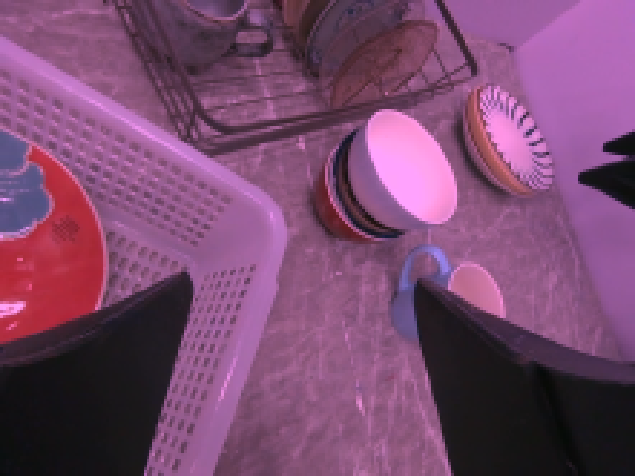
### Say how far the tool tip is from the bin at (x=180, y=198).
19.2 centimeters

